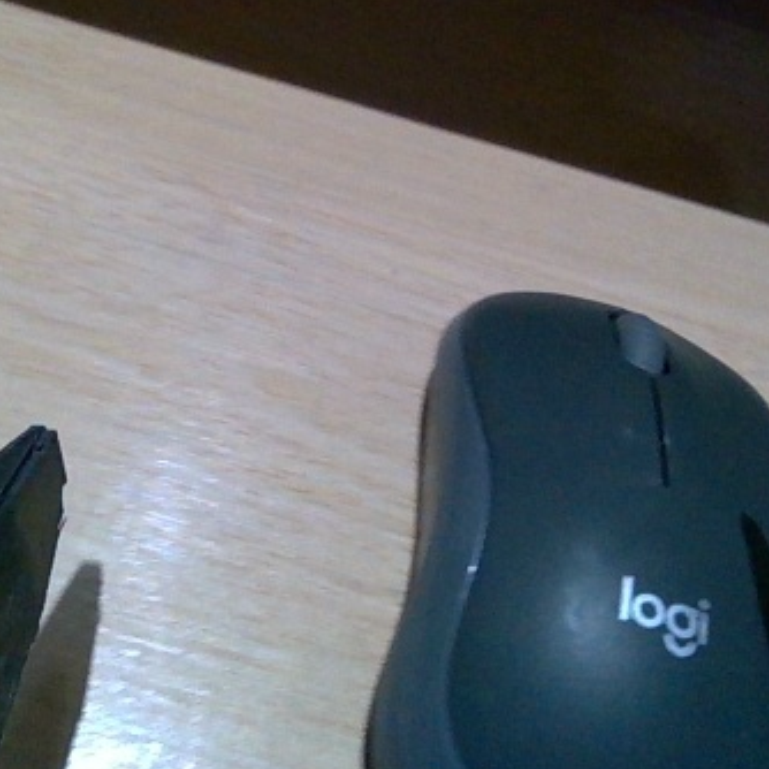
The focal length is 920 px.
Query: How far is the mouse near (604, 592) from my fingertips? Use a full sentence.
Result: Right now, the mouse near (604, 592) is 2.7 cm from the gripper tips.
